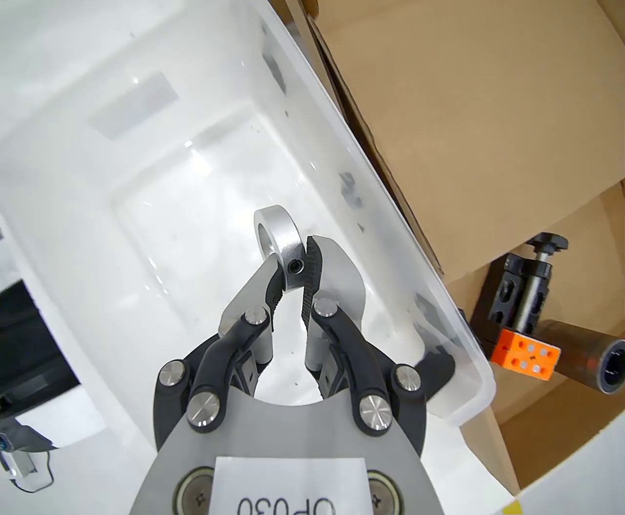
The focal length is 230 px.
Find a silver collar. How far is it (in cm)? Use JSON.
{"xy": [279, 234], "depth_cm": 11.4}
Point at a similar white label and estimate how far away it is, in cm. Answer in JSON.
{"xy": [289, 487], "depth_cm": 4.8}
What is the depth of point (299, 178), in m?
0.22
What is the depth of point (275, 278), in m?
0.11
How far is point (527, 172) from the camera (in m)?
0.16
